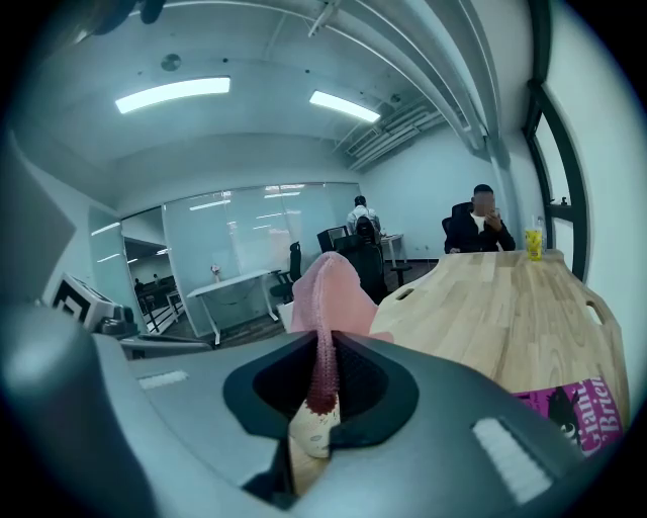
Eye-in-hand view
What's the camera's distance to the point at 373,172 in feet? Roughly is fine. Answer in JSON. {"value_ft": 12}
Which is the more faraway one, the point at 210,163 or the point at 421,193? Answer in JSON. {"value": "point at 421,193"}
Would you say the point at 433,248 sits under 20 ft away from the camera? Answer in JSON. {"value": true}
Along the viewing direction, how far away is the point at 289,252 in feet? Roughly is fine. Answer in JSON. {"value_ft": 10}
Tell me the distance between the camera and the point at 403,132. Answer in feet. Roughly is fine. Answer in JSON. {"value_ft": 7}
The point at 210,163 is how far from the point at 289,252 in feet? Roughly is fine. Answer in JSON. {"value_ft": 7}
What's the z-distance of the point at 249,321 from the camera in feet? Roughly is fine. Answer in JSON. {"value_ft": 8}
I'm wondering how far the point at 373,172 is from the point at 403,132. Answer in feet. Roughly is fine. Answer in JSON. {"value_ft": 5}
